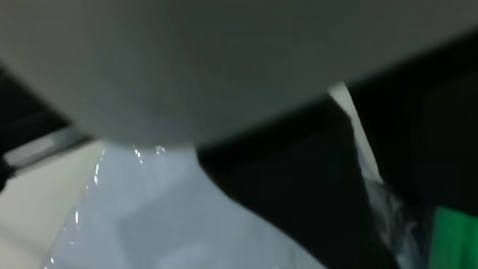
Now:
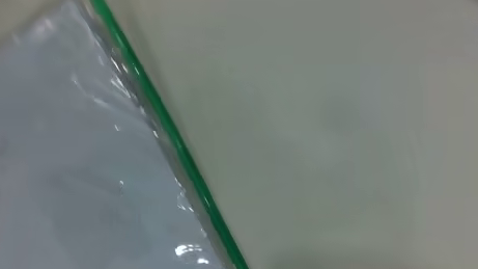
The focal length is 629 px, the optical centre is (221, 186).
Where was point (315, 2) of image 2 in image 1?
out of view
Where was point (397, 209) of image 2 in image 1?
out of view
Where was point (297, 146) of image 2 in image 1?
out of view
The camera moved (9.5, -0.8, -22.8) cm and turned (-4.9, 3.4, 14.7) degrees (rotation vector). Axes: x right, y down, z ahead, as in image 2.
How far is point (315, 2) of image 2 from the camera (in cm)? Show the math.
Match in image 1: out of view, so can't triangulate
Estimated depth ~ 52.1 cm
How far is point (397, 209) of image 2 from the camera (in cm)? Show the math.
Match in image 1: out of view, so can't triangulate
Estimated depth ~ 50.2 cm
